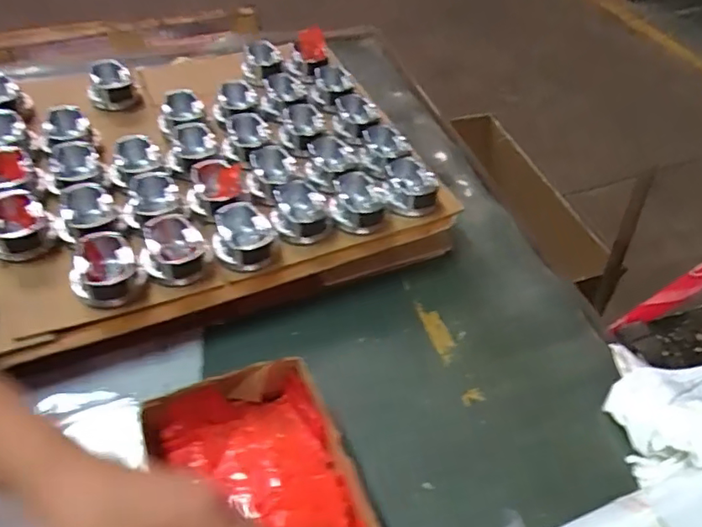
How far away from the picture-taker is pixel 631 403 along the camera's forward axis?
581 mm

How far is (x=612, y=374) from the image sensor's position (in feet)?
2.036

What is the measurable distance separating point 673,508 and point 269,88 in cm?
71.2

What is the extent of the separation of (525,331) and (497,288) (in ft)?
0.225

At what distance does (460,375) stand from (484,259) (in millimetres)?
180

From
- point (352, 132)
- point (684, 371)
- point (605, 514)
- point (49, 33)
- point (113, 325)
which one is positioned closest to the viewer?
point (605, 514)

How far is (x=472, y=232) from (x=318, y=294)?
0.795ft

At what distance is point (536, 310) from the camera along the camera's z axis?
2.259 feet

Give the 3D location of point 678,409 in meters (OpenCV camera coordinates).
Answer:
(0.327, 0.146, 0.553)

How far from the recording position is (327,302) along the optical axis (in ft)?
2.186

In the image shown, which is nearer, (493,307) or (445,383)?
(445,383)

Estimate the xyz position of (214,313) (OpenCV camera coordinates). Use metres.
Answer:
(-0.152, 0.056, 0.617)

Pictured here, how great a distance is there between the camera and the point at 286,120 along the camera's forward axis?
0.782 m

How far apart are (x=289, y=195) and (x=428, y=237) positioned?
185mm

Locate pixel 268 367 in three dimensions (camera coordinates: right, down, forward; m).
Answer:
(-0.077, 0.097, 0.513)

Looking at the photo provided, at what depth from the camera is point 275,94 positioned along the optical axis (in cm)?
80.3

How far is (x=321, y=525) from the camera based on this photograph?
1.524 feet

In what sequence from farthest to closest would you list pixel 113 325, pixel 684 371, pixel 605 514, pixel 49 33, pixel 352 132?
pixel 49 33 → pixel 352 132 → pixel 684 371 → pixel 113 325 → pixel 605 514

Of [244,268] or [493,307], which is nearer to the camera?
[244,268]

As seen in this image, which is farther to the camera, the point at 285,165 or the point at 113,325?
the point at 285,165

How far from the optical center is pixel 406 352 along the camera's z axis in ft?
2.110

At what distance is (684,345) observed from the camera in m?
0.666

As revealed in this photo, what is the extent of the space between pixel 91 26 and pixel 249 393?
6.499 ft
